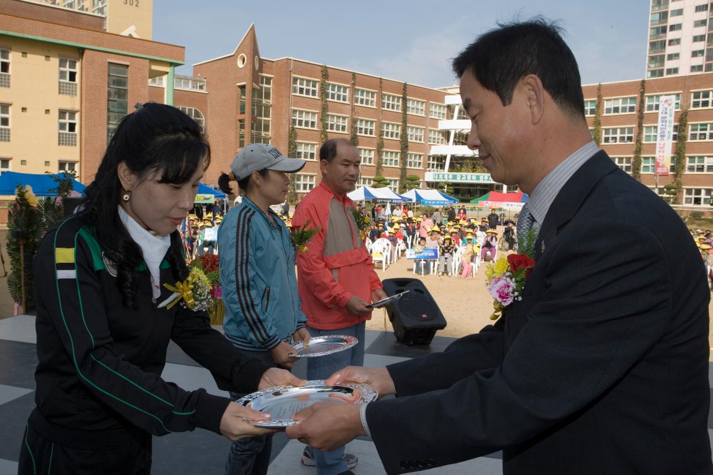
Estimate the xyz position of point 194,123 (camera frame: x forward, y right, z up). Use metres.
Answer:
(1.86, -0.56, 0.39)

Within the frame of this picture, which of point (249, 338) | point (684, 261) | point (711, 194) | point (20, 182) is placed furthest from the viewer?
point (711, 194)

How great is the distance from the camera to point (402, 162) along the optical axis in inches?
2297

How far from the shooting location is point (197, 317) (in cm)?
216

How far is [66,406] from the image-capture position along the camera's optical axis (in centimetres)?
167

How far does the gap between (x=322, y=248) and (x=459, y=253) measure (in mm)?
13669

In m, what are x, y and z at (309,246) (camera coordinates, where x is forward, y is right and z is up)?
(3.68, -0.32, -0.06)

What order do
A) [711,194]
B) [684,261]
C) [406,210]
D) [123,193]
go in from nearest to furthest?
[684,261] < [123,193] < [406,210] < [711,194]

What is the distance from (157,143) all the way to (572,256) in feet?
4.24

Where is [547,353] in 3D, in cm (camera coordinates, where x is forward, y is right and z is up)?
(128, 45, -28)

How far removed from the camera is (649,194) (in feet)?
4.37

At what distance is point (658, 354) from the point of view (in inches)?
49.9

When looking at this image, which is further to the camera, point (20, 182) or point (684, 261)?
point (20, 182)

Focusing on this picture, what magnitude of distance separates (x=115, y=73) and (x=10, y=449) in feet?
116

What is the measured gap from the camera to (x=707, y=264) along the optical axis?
1435 centimetres

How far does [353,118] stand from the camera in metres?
54.4

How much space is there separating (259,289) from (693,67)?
94770mm

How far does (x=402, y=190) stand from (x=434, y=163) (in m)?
7.31

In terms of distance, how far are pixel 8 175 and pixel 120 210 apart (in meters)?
17.7

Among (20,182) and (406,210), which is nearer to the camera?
(20,182)

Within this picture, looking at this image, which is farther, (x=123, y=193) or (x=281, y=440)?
(x=281, y=440)

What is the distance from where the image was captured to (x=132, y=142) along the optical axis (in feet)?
5.66

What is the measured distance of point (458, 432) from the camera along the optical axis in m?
1.37
